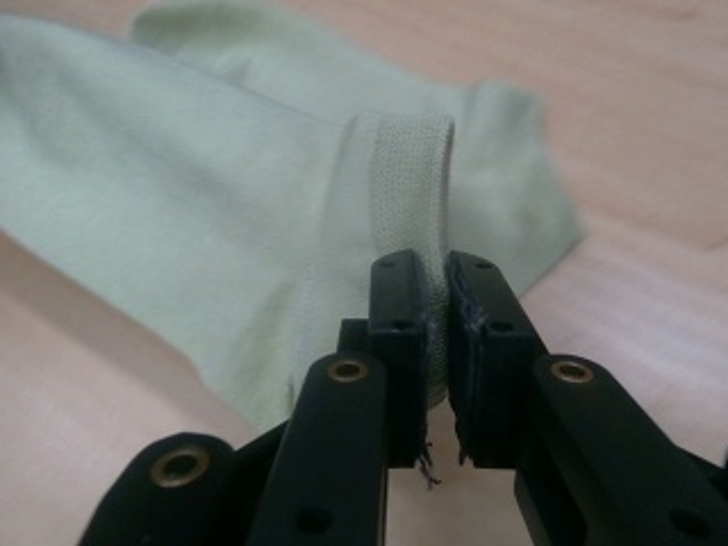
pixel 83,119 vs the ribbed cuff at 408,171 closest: the ribbed cuff at 408,171
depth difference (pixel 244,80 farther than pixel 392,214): 12 cm
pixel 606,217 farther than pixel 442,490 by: 3 cm
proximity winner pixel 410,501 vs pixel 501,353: pixel 501,353
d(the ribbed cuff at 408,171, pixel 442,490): 10 cm
